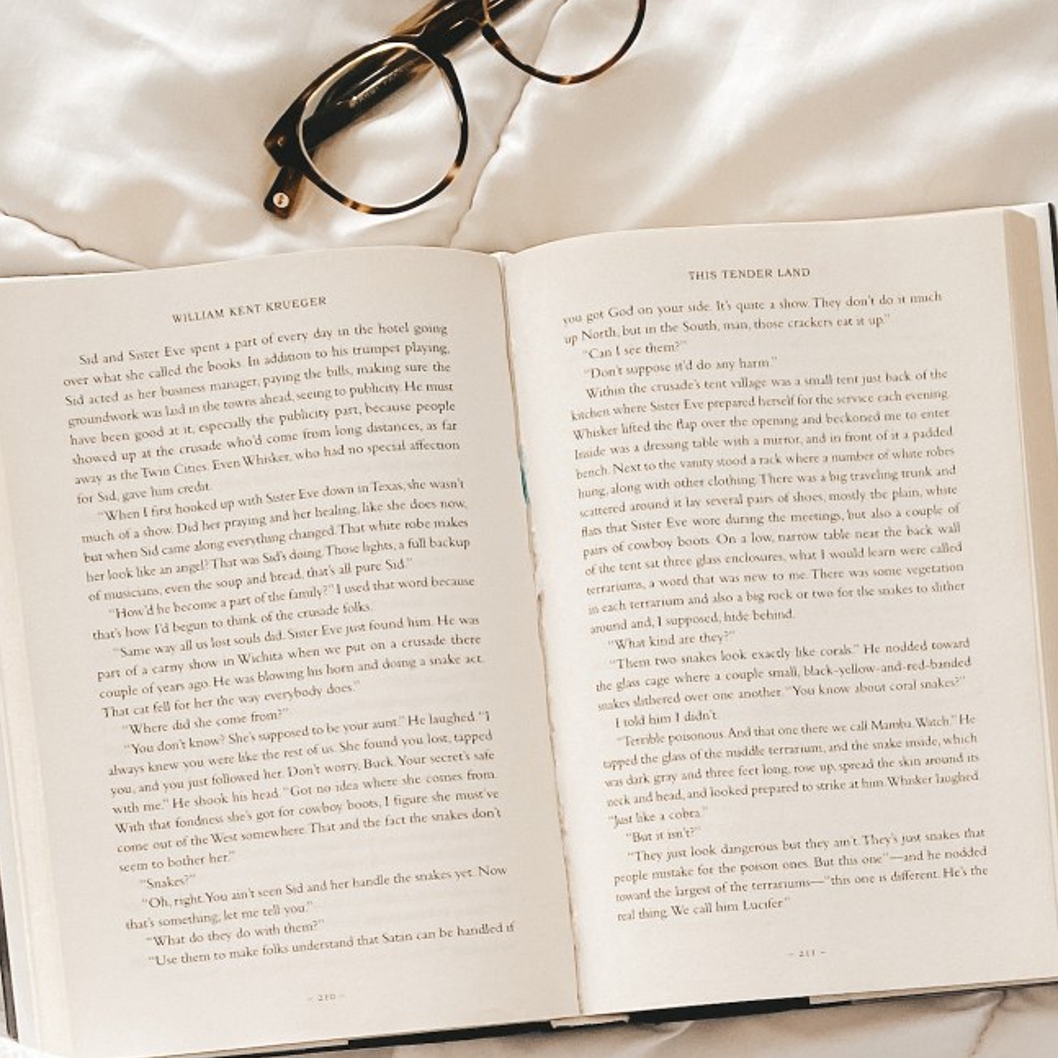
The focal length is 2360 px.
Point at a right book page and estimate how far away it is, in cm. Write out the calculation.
Pixel: (815, 605)
Edge pixels: (761, 231), (854, 995)
Size in the image = sqrt((854 - 761)^2 + (995 - 231)^2) = 770 px
Physical size ≈ 22.2 cm
Depth = focal length * physical size / size in the image = 2360 * 22.2 / 770 = 68.0 cm
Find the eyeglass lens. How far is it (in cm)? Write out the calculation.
Pixel: (388, 130)
Edge pixels: (347, 198), (422, 53)
Size in the image = sqrt((422 - 347)^2 + (198 - 53)^2) = 163 px
Physical size ≈ 4.8 cm
Depth = focal length * physical size / size in the image = 2360 * 4.8 / 163 = 69.5 cm
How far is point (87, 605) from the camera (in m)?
0.682
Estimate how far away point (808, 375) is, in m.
0.681
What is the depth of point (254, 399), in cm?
67.4
